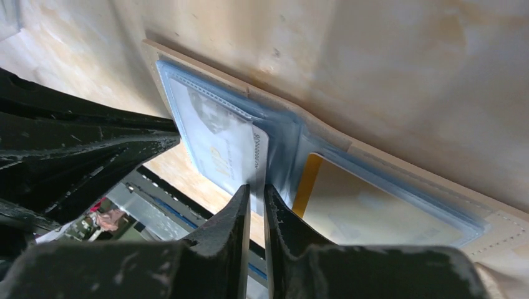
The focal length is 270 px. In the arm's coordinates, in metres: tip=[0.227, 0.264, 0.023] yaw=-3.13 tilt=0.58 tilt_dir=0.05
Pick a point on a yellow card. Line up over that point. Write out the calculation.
Yellow card: pixel (360, 216)
Going straight down, the gripper lands at: (266, 176)
Gap right in the picture: about 0.053 m
Gap up in the picture: about 0.016 m (measured parallel to the ground, though from here the point appears below the landing spot)
Picture right, in the arm's axes = (cos(yaw), sin(yaw)) = (cos(-3.13), sin(-3.13)) = (-1.000, -0.012)
Picture up, in the arm's axes = (-sin(yaw), cos(yaw)) = (0.012, -1.000)
Move = gap right * picture right + gap up * picture up = 0.053 * (-1.000, -0.012) + 0.016 * (0.012, -1.000) = (-0.053, -0.017) m
New position = tip + move = (0.227, 0.264) + (-0.053, -0.017) = (0.174, 0.247) m
Distance to move = sqrt((-0.053)^2 + (-0.017)^2) = 0.056 m
Lined up to begin with (within 0.02 m)? 0.056 >= 0.02, so no
